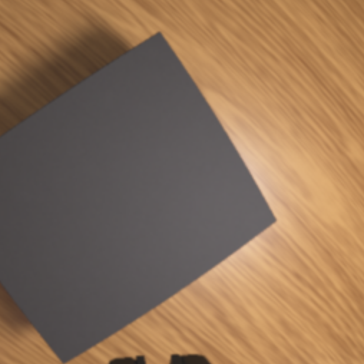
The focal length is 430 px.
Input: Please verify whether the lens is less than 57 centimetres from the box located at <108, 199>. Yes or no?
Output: Yes
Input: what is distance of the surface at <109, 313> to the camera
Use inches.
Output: Approx. 12.9 inches
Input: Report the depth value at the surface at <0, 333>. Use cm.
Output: Approx. 39.0 centimetres
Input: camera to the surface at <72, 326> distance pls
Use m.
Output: Approx. 0.322 metres
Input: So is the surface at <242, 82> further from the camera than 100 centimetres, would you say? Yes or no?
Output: No
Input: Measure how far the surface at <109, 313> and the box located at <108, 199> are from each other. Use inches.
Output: Approx. 3.6 inches
